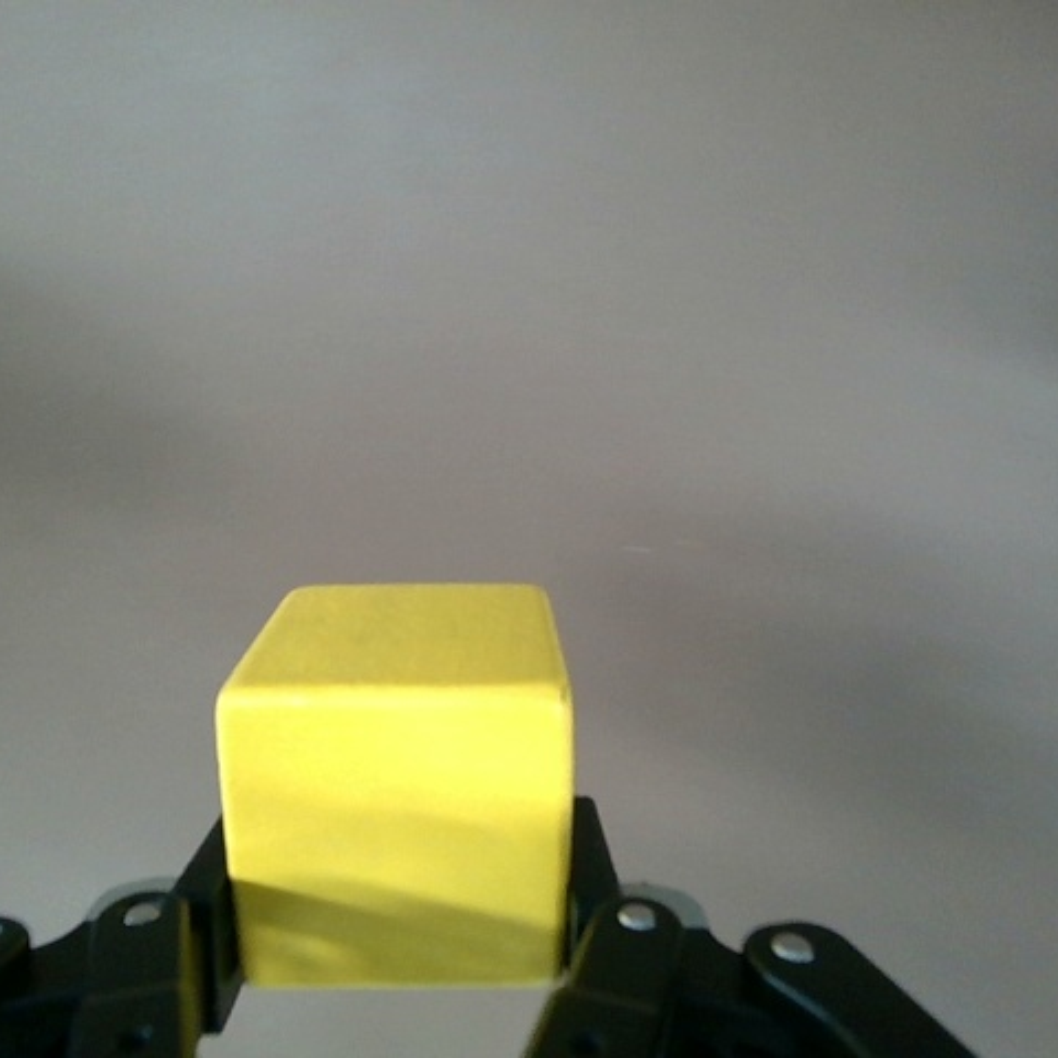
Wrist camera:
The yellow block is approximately 4.9 centimetres in width.
